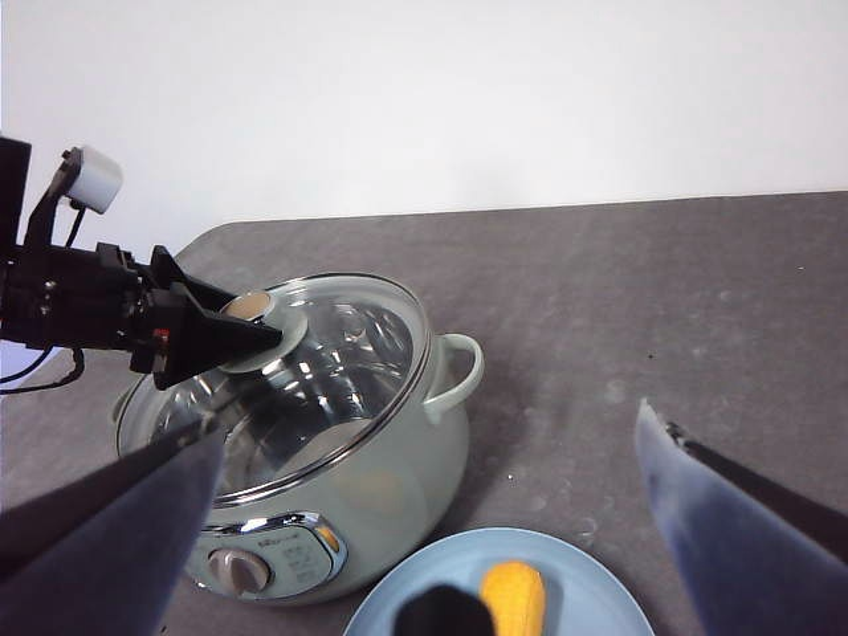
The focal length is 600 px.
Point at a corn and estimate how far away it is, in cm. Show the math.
Pixel: (516, 600)
Edge pixels: (480, 598), (546, 598)
Size in pixels = 546 − 480 = 66 px
True size ≈ 4.1 cm
Depth = focal length × true size ÷ size in pixels = 600 × 4.1 ÷ 66 = 37.3 cm
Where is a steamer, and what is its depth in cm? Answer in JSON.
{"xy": [386, 484], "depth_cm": 38.7}
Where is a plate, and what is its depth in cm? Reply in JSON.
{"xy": [603, 583], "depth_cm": 37.9}
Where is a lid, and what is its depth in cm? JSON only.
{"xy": [338, 378], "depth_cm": 53.7}
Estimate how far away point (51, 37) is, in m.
0.945
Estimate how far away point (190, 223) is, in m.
1.114
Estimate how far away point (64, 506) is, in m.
0.086
